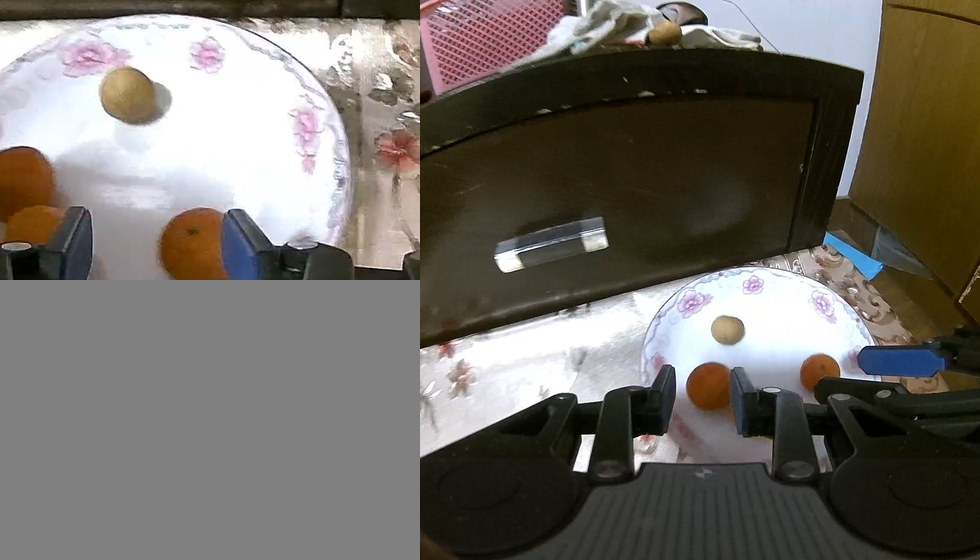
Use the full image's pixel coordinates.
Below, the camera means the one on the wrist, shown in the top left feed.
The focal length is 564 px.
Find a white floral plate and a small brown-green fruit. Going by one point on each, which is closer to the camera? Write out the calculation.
White floral plate: pixel (315, 126), depth: about 21.7 cm
Small brown-green fruit: pixel (127, 94), depth: about 25.3 cm
Compare the depths: 21.7 < 25.3
Closer to the camera: white floral plate
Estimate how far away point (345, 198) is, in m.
0.185
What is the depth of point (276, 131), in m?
0.236
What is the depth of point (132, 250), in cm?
22.0
